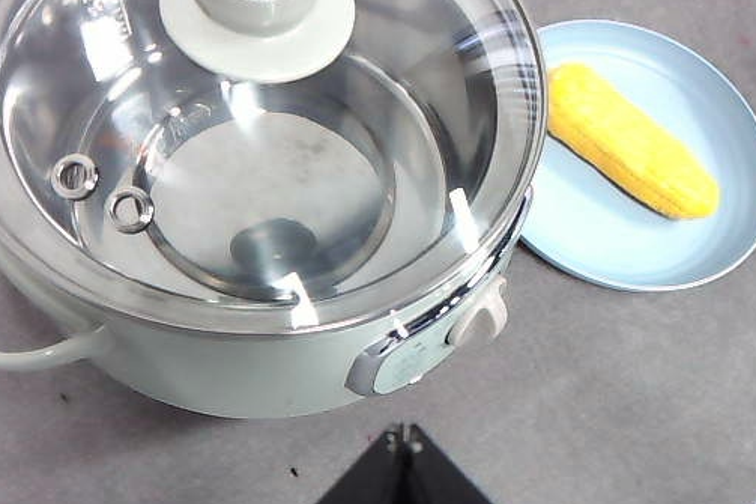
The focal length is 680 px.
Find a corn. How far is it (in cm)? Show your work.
Position in the image: (633, 142)
Edges: (603, 175), (650, 118)
Apparent size = √((650 - 603)² + (175 - 118)²) = 74 px
True size ≈ 4.4 cm
Distance from the camera = focal length × true size / apparent size = 680 × 4.4 / 74 = 40.4 cm
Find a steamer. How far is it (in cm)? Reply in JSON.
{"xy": [235, 370], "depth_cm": 26.7}
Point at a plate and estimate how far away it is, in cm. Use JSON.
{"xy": [723, 235], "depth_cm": 43.9}
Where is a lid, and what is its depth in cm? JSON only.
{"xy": [408, 115], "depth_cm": 37.9}
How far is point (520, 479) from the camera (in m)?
0.374
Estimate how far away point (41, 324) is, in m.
0.371
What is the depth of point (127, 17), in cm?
32.3
